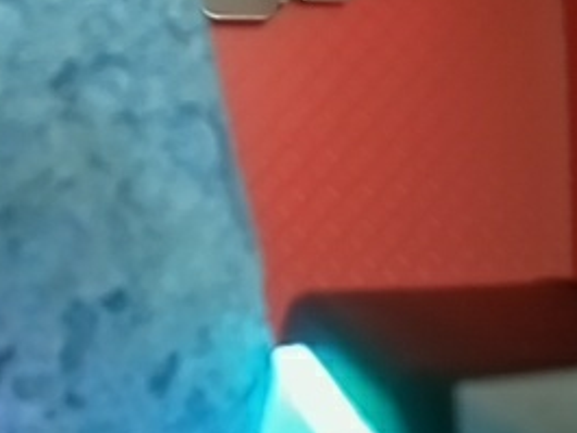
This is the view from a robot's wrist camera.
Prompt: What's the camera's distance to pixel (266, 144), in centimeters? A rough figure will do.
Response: Approximately 23 cm.

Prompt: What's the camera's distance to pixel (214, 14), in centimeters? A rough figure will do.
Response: Approximately 21 cm.

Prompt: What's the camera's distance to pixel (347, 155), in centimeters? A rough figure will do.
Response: Approximately 24 cm.

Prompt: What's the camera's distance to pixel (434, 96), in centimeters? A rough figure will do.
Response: Approximately 25 cm.

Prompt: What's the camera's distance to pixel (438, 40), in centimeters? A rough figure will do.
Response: Approximately 25 cm.

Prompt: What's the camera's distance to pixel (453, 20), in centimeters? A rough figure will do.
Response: Approximately 25 cm.

